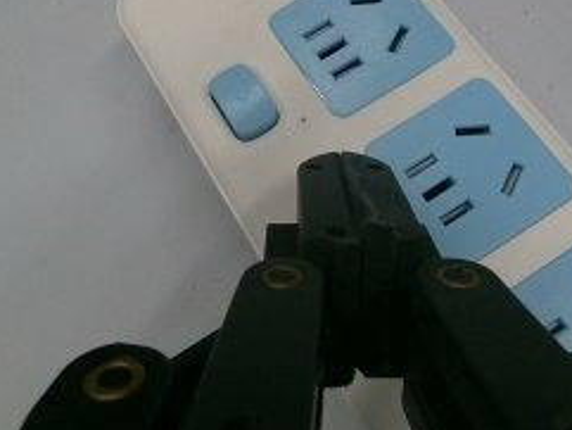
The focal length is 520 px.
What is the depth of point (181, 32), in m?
0.13
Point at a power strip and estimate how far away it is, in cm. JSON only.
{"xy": [312, 58], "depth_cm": 12.5}
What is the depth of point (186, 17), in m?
0.13
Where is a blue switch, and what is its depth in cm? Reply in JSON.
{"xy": [238, 93], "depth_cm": 12.1}
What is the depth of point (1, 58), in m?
0.17
